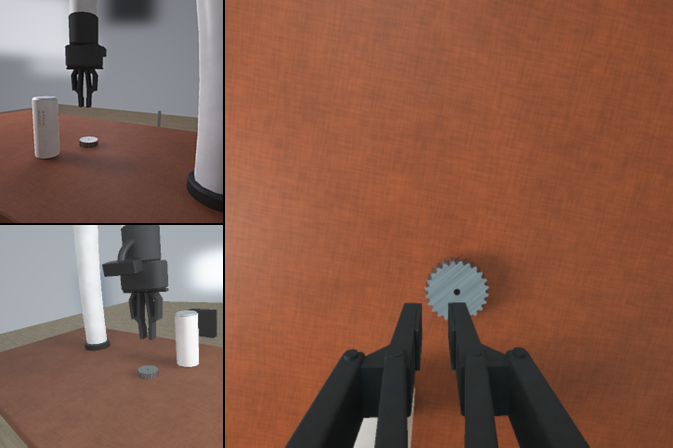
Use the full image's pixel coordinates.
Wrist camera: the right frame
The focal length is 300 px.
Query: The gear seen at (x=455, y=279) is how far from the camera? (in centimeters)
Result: roughly 23.5 cm
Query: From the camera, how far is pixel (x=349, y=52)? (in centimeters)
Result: roughly 22.0 cm
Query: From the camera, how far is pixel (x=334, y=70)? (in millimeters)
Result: roughly 221 mm
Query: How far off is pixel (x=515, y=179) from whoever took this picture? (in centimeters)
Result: roughly 24.1 cm
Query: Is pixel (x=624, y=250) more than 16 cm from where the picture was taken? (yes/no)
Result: yes
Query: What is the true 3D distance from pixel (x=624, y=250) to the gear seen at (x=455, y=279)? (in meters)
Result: roughly 0.143 m
